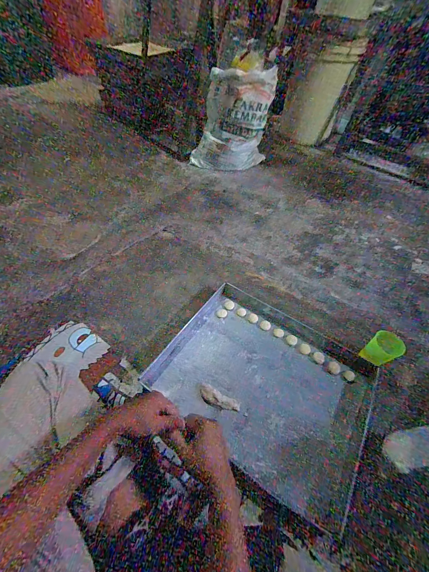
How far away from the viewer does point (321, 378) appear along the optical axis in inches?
28.16

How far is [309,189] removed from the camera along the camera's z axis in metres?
1.325

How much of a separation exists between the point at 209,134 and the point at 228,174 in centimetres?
21.6

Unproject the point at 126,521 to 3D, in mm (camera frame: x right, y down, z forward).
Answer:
(-149, 399, 434)

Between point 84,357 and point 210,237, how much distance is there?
2.126ft

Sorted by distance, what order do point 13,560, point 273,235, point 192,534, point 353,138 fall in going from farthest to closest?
1. point 353,138
2. point 273,235
3. point 192,534
4. point 13,560

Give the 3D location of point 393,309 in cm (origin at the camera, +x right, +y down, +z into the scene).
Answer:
(58.9, 7.8, 84.6)

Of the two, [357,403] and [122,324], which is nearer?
[357,403]

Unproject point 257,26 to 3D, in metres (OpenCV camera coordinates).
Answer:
(0.187, -1.134, 1.121)

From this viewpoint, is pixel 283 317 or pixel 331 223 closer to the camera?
pixel 283 317

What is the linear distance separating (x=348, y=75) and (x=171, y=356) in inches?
62.72

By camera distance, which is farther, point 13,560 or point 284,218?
point 284,218

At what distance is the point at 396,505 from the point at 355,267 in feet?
2.453

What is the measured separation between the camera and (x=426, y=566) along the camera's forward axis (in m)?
0.367

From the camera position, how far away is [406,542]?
1.325 ft

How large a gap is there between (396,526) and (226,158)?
1.439 metres

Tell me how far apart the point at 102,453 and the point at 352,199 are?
1.360 metres

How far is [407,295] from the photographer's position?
877mm

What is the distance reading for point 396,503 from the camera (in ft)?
1.495

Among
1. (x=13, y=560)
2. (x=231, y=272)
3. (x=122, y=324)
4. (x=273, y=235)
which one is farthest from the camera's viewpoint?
(x=273, y=235)

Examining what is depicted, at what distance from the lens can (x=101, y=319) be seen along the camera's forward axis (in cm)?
80.1

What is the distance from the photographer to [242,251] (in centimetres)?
104.6

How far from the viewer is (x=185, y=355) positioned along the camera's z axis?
0.733 meters
